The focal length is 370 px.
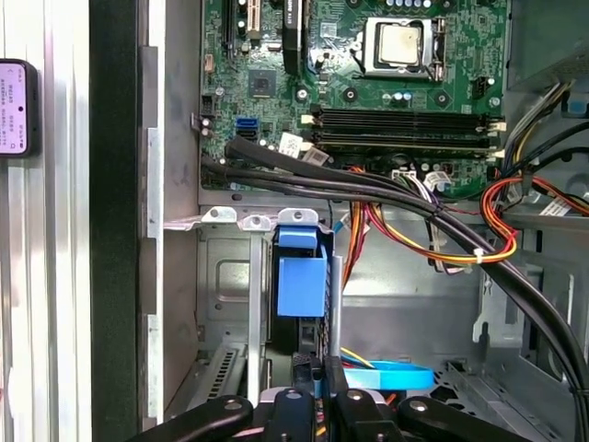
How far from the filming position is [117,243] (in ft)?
0.461

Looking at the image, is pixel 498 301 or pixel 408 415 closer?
pixel 408 415

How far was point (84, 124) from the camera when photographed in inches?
12.11

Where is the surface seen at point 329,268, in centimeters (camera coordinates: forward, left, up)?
(16.8, -1.6, -2.0)

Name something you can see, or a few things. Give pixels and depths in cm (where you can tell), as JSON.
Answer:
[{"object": "light-blue flat cable", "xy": [391, 376]}, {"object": "bare metal drive cage", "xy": [225, 286], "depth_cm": 31.3}, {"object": "disk", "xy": [302, 275], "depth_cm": 16.0}]

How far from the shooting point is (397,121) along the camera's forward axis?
28.7cm

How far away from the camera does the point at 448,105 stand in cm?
29.4

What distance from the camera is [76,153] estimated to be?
30.9 cm

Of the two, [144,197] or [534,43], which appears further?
[534,43]

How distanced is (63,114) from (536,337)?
45.0 cm

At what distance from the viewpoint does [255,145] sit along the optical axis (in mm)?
229

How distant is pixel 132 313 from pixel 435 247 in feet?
0.638

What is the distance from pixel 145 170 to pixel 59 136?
22.3 cm

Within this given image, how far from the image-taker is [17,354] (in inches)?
12.55

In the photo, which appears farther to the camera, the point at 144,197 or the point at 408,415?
the point at 144,197

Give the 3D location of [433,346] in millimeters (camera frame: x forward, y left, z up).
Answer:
(322, -123, -108)

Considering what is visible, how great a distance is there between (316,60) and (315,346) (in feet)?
0.720

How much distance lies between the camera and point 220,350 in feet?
0.990
